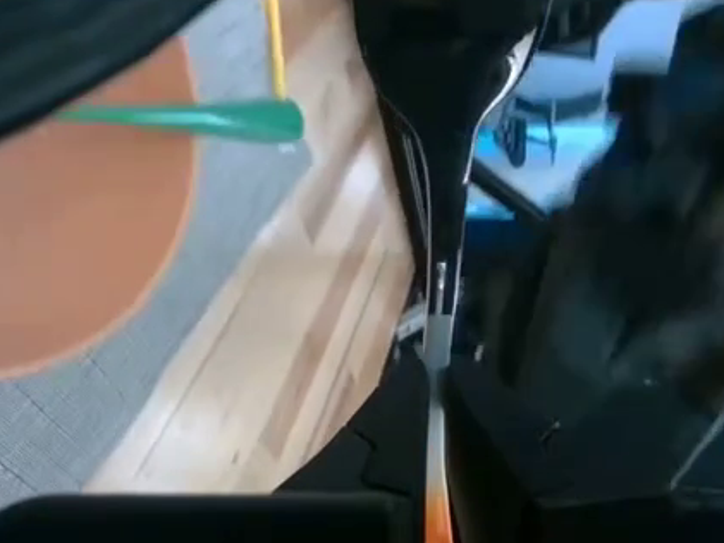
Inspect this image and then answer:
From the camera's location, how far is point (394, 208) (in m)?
0.666

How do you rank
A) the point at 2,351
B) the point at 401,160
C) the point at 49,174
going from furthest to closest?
the point at 401,160, the point at 49,174, the point at 2,351

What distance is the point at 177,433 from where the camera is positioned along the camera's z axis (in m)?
0.317

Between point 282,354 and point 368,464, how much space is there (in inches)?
14.65

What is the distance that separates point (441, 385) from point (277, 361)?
1.120 ft

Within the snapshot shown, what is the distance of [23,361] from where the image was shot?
141 millimetres

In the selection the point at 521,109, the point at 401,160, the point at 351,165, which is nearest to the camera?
the point at 351,165

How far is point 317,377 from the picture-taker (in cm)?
48.6

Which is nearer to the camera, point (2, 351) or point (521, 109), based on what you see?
point (2, 351)

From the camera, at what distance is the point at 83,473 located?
0.840ft

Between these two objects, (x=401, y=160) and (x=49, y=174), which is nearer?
(x=49, y=174)

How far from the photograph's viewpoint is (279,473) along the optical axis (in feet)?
1.405

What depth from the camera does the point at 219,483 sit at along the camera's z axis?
1.167 ft

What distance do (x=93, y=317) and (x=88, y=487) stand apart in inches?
5.46

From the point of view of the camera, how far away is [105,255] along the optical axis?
0.589 ft

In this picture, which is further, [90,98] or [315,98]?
[315,98]

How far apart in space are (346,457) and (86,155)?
167mm

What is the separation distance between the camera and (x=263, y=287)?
1.315ft

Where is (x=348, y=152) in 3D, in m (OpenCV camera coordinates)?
(-0.013, -0.113, 0.532)

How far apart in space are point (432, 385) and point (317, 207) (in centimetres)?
39.1

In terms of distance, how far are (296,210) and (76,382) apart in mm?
226

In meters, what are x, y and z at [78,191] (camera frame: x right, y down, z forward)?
(-0.094, -0.026, 0.188)

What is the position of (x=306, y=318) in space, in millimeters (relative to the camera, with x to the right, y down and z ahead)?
(-45, 40, 464)
